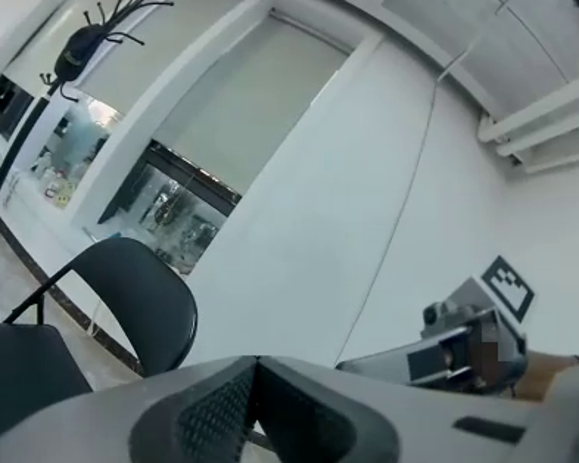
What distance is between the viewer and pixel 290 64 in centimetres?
141.0

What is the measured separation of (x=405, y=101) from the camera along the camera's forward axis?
1336mm

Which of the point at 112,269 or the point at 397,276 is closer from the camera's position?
the point at 112,269

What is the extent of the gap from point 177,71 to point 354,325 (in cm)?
178.5

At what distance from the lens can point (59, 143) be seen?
1323mm

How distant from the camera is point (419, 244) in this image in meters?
1.238

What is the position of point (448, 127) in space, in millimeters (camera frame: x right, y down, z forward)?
(1129, -727, 1370)

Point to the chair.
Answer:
(28, 361)

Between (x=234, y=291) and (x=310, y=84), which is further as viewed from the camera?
(x=310, y=84)

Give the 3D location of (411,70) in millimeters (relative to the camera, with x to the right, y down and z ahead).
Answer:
(931, -1182, 1391)

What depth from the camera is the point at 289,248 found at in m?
1.122

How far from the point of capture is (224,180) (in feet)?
4.202

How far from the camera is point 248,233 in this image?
1.094 meters

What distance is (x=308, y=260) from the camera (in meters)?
1.132

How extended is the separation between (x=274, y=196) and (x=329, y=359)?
914 mm

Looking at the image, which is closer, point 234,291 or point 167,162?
point 234,291

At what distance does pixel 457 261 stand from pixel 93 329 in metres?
2.223

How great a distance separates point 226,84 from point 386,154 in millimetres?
1122
